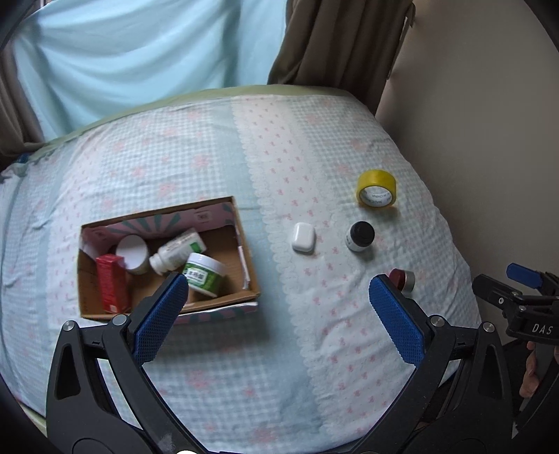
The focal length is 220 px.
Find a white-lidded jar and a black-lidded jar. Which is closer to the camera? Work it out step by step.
White-lidded jar: at (204, 273), depth: about 30.4 cm
Black-lidded jar: at (360, 237), depth: about 39.3 cm
Compare the depths: 30.4 < 39.3
Closer: white-lidded jar
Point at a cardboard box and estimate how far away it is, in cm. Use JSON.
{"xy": [216, 221], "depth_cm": 38.3}
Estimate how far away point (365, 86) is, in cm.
76.0
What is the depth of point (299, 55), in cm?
61.9
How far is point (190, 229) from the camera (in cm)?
35.9
